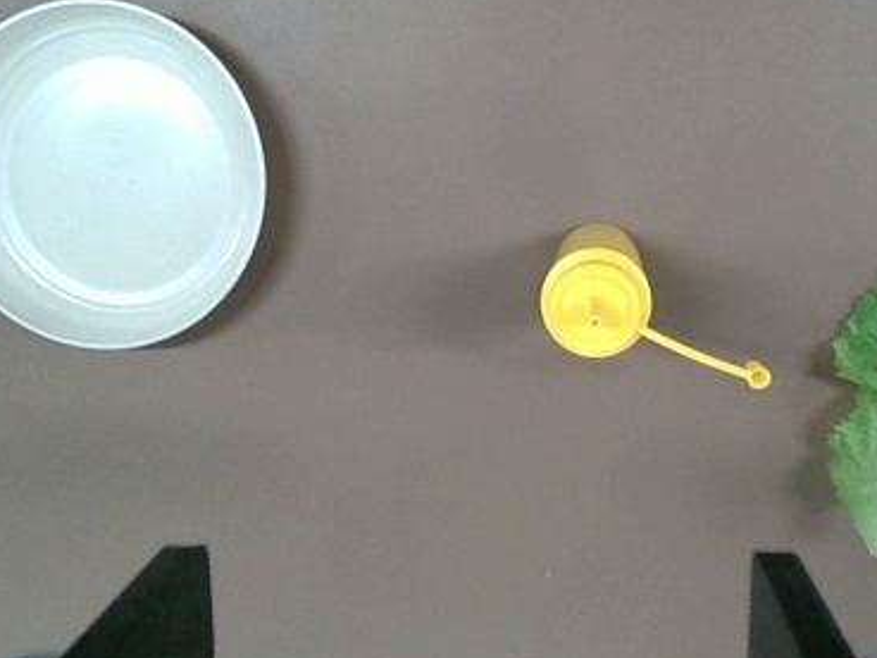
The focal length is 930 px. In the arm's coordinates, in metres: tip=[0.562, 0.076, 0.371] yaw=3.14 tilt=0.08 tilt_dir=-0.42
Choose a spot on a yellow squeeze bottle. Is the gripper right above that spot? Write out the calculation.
Yellow squeeze bottle: pixel (599, 303)
Where the gripper would land: (555, 334)
Error right in the picture ≈ 0.019 m
Error up in the picture ≈ 0.014 m
Picture right, in the arm's axes = (cos(yaw), sin(yaw)) = (cos(3.14), sin(3.14)) = (-1.000, 0.002)
Picture up, in the arm's axes = (-sin(yaw), cos(yaw)) = (-0.002, -1.000)
Move = error right * picture right + error up * picture up = 0.019 * (-1.000, 0.002) + 0.014 * (-0.002, -1.000) = (-0.019, -0.014) m
New position = tip + move = (0.562, 0.076) + (-0.019, -0.014) = (0.543, 0.062) m
Distance to move = sqrt((-0.019)^2 + (-0.014)^2) = 0.024 m
Lined up (within 0.02 m)? 0.024 >= 0.02, so no
